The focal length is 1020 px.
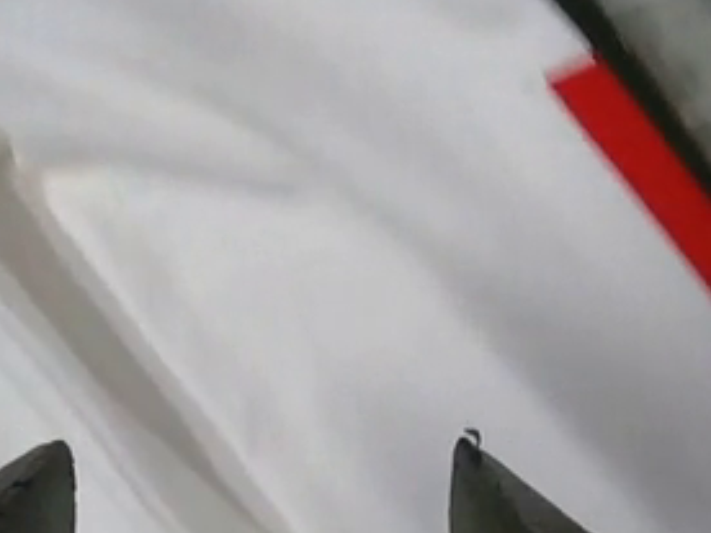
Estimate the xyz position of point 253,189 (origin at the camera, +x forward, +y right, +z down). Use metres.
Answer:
(0.216, -0.022, -0.016)

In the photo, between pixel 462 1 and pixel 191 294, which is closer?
pixel 462 1

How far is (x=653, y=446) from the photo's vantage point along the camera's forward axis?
7.94 inches

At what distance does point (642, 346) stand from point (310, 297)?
6.9 cm

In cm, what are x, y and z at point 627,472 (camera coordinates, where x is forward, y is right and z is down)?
(20.5, 5.4, 4.2)

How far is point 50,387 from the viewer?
25.4 centimetres

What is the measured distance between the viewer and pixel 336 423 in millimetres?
226

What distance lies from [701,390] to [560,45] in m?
0.07

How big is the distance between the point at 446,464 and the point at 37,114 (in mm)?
122

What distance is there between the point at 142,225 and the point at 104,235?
0.037 ft

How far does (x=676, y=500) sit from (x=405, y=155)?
87 millimetres

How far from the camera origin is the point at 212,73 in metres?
0.21

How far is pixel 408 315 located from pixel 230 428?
55 millimetres

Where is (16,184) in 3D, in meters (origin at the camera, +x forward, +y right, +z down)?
(0.239, -0.081, -0.020)

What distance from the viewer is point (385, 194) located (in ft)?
0.68

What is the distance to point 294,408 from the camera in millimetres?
229

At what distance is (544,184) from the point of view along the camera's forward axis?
0.636ft

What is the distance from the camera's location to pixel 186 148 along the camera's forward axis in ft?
0.72

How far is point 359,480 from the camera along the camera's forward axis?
0.23m
